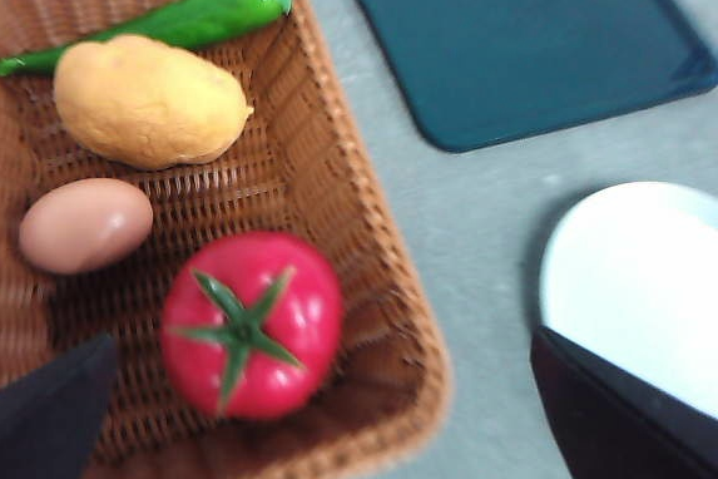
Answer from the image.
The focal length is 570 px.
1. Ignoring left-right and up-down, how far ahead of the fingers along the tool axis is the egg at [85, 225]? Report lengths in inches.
5.4 inches
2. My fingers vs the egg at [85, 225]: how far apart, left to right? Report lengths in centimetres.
11.1 centimetres left
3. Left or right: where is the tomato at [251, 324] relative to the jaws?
left
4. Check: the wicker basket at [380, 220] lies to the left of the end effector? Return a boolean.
false
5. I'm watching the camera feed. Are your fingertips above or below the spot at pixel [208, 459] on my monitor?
above
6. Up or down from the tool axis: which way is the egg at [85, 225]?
down
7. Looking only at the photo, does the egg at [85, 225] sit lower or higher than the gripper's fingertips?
higher
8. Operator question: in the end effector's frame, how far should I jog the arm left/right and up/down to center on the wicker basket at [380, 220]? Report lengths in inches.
1.0 inches right / 1.2 inches down
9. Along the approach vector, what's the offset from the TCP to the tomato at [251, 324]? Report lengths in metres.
0.088 metres
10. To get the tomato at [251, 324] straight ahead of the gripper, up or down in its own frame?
down
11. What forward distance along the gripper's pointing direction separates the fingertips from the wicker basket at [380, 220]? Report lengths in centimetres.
14.8 centimetres
